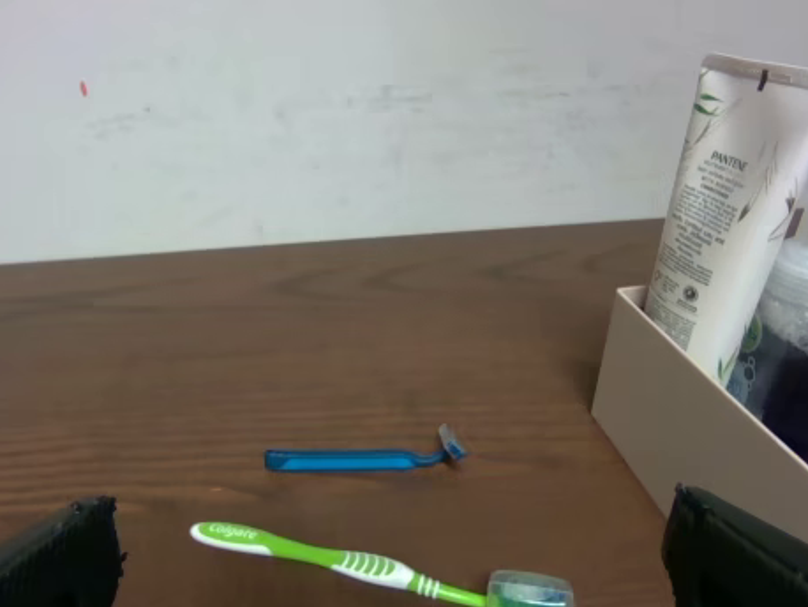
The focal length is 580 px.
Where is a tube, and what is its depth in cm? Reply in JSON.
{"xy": [766, 104], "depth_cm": 23.5}
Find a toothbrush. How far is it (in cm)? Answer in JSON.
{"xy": [526, 600], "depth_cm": 24.7}
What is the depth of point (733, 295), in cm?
26.8
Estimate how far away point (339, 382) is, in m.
0.408
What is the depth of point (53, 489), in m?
0.328
